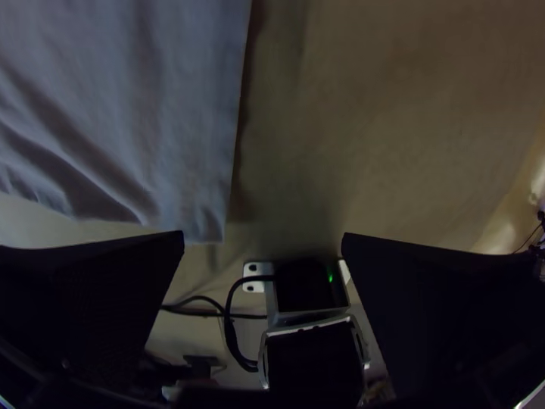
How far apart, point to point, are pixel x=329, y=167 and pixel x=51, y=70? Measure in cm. approximately 20.4cm
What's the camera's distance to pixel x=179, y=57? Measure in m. approximately 0.117m
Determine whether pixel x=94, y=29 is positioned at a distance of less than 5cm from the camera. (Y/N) N
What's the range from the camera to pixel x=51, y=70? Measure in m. approximately 0.105m
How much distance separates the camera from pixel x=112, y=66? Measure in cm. approximately 11.4cm
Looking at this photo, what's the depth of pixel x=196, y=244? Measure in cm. approximately 21.8cm
